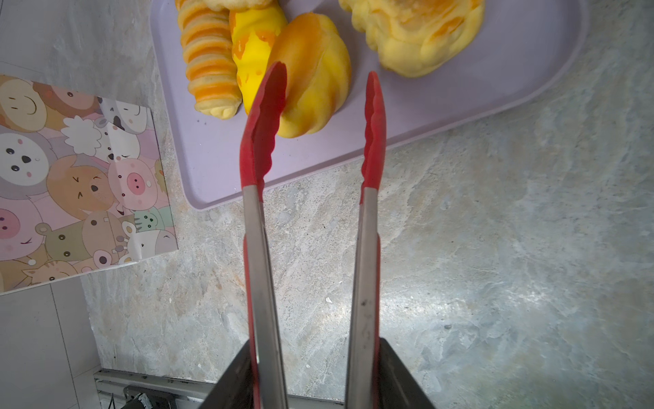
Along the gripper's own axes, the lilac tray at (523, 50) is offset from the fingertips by 0.130 m to the right, 0.112 m up and 0.107 m forward.
